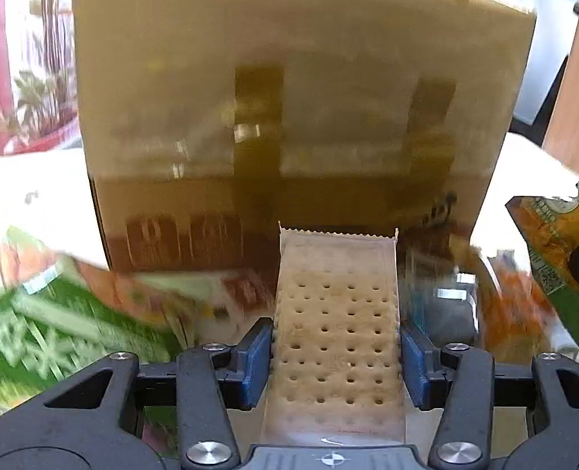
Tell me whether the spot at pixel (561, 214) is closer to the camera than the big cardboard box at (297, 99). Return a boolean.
true
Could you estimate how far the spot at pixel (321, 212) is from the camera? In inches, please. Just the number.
11.3
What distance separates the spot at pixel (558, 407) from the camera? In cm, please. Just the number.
6.4
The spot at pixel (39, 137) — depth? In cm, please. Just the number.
96.9
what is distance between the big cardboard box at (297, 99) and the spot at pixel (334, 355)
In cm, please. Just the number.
15.8
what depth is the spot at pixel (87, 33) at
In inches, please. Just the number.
7.1
